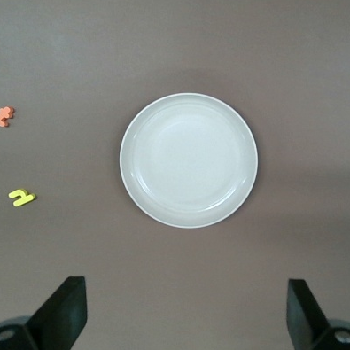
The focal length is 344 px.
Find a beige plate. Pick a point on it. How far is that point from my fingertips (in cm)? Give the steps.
Where the fingertips would meet: at (189, 286), depth ~ 16.4 cm
Beige plate: at (189, 160), depth ~ 51.0 cm
Forward = object depth - fingertip depth = 51.0 - 16.4 = 34.6 cm
Right of the fingertips ~ -2.2 cm
Down from the fingertips ~ -6.1 cm
Distance = sqrt(forward**2 + right**2 + down**2) = sqrt(34.6**2 + (-2.2)**2 + (-6.1)**2) = 35.2 cm
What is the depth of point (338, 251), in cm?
54.2
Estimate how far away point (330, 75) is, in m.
0.49
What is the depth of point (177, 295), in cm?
55.5
